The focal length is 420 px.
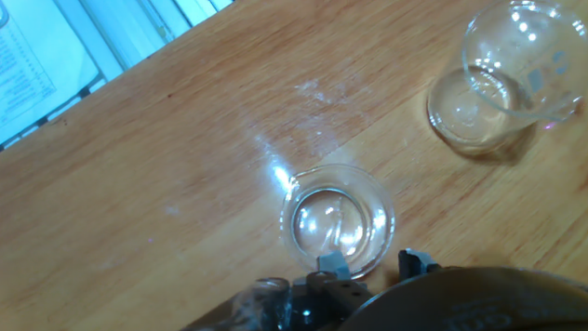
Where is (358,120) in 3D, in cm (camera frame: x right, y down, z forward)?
(5.6, -3.9, 36.1)

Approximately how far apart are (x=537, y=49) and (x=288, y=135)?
0.648 ft

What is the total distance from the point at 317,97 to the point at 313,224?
11.0 cm

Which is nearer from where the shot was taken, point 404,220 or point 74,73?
point 404,220

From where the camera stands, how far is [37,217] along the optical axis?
0.36 m

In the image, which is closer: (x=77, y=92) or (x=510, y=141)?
(x=510, y=141)

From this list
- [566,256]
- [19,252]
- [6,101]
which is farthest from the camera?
[6,101]

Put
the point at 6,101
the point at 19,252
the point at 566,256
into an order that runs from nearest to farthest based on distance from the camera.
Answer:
1. the point at 566,256
2. the point at 19,252
3. the point at 6,101

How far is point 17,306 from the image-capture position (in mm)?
350

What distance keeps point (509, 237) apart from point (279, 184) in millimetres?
191

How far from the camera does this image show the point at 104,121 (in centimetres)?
37.3

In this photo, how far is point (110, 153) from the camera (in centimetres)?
36.8

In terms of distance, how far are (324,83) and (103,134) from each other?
0.20 meters

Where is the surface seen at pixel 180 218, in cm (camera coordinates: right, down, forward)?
(-9.6, 4.4, 35.5)

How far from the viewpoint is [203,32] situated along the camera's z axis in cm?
38.2

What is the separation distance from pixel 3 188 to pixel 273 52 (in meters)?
0.26

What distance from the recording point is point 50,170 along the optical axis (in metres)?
0.37

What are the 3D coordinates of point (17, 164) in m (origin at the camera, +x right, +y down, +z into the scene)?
(-0.241, -0.001, 0.371)

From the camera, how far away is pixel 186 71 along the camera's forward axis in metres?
0.38

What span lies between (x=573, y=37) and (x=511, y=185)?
0.12 meters

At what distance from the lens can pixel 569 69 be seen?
0.922ft

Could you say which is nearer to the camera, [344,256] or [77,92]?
[344,256]

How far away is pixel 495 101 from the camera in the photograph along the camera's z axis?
35.7 centimetres
